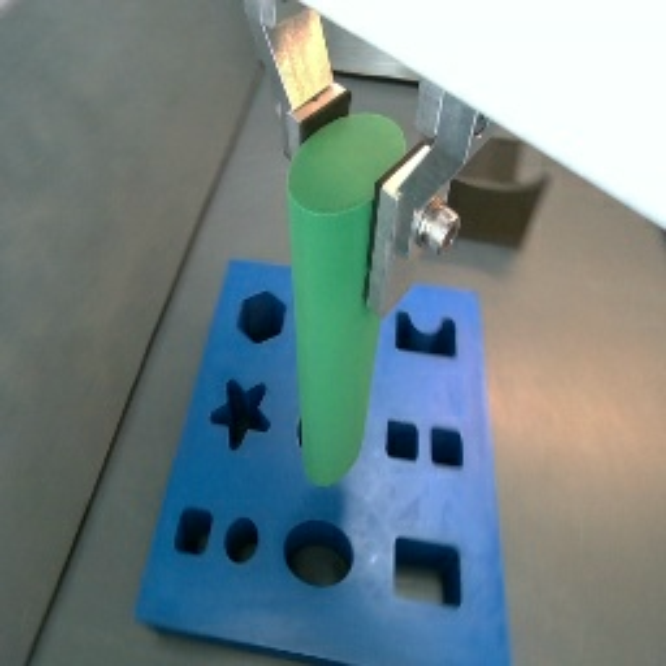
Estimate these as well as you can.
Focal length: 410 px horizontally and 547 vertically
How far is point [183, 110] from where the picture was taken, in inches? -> about 19.1 inches
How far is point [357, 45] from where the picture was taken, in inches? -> about 24.5 inches
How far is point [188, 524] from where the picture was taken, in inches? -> about 11.4 inches
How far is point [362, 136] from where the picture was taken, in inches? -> about 5.3 inches
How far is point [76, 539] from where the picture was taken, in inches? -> about 12.6 inches
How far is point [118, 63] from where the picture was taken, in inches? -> about 16.8 inches
